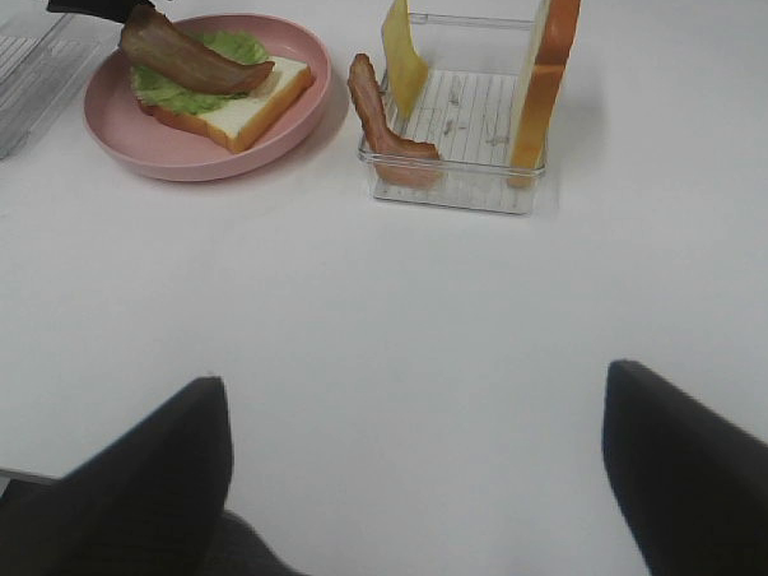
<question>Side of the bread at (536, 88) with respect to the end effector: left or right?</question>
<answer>right</answer>
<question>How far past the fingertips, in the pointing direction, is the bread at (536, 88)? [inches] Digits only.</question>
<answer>12.8</answer>
